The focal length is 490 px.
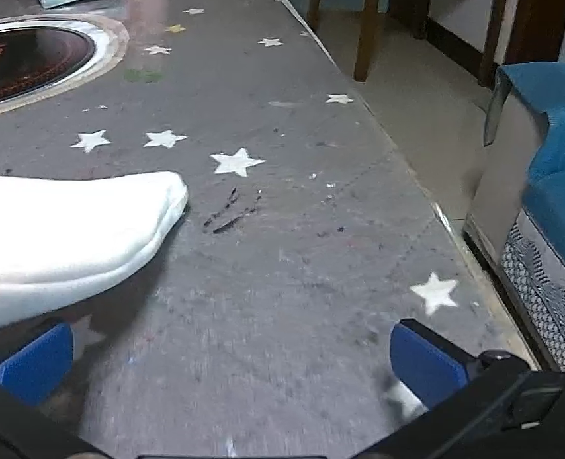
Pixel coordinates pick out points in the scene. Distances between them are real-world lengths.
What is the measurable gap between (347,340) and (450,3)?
2879mm

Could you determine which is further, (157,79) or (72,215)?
(157,79)

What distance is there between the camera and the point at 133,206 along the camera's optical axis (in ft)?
0.69

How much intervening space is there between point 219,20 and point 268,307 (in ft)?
1.39

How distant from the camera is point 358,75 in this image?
219.4 centimetres

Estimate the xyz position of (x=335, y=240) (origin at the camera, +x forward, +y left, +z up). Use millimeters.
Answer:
(242, -26, -5)

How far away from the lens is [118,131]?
30.5 centimetres

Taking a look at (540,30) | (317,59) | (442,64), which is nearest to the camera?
(317,59)

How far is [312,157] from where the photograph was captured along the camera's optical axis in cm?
30.1

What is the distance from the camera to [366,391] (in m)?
0.18

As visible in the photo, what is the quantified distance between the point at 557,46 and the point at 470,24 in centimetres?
53.2

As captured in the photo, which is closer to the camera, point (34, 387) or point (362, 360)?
point (34, 387)

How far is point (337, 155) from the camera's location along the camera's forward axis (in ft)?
1.00

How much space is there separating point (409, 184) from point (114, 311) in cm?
18.6

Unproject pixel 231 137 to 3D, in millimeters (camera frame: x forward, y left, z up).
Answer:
(310, 32, 59)

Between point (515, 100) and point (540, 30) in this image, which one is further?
point (540, 30)

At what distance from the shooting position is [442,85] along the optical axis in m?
2.29

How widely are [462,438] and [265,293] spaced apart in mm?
147

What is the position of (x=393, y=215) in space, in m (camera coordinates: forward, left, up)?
(0.263, -0.061, 0.007)

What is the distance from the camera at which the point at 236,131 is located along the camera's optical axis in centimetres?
31.7

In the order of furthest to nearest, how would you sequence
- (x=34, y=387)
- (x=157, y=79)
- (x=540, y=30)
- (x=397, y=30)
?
(x=397, y=30), (x=540, y=30), (x=157, y=79), (x=34, y=387)

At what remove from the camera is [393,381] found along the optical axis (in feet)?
0.59

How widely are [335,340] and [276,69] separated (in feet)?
0.94
